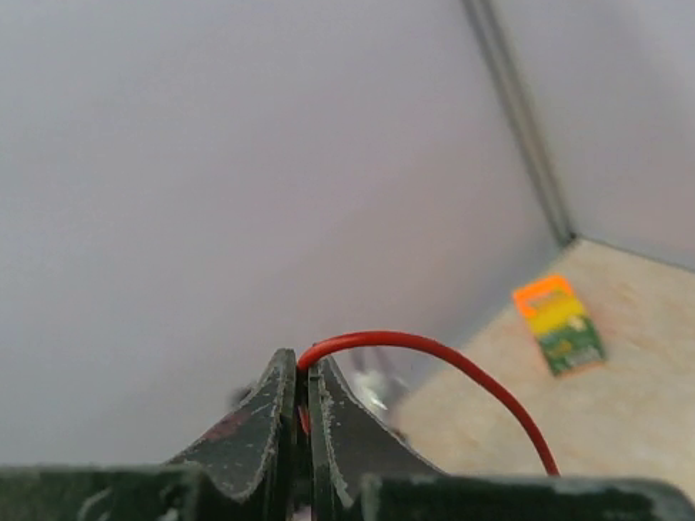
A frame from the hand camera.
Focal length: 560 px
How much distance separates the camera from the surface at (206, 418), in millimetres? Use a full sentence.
Along the camera's viewing axis, the surface at (206, 418) is 754 mm out.
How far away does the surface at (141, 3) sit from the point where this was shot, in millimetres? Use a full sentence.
The camera is separated from the surface at (141, 3) by 598 mm.
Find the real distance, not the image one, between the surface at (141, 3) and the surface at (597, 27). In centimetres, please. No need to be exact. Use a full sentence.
The estimated distance from the surface at (597, 27) to the surface at (141, 3) is 52 cm.
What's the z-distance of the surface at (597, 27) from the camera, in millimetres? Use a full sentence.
In this image, the depth of the surface at (597, 27) is roughly 675 mm.
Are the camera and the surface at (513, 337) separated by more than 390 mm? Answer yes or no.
Yes
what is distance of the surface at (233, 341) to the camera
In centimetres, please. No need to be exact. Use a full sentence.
From where the picture was taken, the surface at (233, 341) is about 76 cm away.
